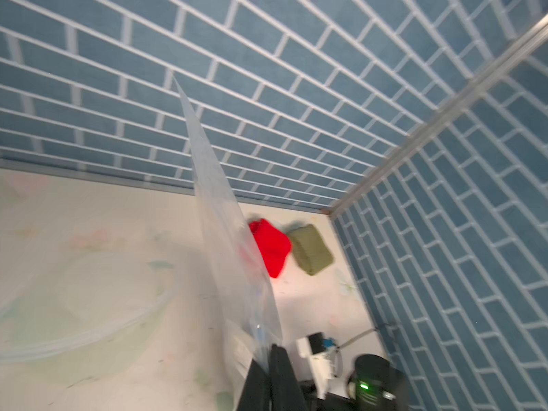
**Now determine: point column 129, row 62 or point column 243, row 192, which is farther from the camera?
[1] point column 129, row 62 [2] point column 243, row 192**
2

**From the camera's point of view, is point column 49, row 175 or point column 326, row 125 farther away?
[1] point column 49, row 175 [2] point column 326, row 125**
2

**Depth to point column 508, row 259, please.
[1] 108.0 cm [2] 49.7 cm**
2

